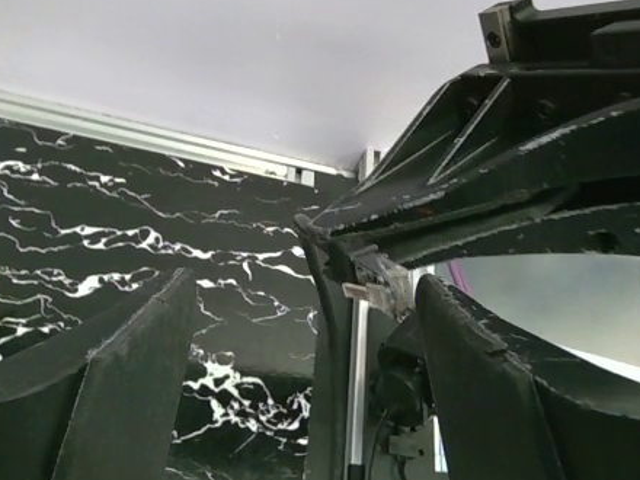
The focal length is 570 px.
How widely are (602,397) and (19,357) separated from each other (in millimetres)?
86

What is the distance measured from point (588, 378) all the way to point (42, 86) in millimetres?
709

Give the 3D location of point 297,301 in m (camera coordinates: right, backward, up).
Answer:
(-0.024, -0.604, -0.065)

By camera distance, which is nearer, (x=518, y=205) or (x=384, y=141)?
(x=518, y=205)

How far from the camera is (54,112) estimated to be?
2.103ft

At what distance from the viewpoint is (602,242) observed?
0.157 meters

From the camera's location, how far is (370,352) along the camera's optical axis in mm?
596

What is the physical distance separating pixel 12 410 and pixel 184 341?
0.080 m

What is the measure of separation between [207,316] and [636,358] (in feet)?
1.664

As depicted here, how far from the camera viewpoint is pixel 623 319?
706 millimetres

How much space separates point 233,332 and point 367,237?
42.0cm

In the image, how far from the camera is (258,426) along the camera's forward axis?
0.531 metres

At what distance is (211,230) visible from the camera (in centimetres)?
61.9

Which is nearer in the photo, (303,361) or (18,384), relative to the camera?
(18,384)

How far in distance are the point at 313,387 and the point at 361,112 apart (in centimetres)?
32.5

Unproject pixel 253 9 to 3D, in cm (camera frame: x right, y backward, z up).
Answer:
(-6.7, -56.1, 23.3)

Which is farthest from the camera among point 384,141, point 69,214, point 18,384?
point 384,141

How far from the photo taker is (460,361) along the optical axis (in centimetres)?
11.3

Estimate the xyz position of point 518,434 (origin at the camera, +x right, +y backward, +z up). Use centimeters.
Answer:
(2.8, -8.2, -2.8)

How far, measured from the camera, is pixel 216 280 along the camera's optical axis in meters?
0.592

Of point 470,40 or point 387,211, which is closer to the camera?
point 387,211

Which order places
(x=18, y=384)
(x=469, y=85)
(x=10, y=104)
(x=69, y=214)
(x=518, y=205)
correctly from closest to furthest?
(x=18, y=384) < (x=518, y=205) < (x=469, y=85) < (x=69, y=214) < (x=10, y=104)

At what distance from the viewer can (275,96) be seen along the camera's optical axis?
66.4cm
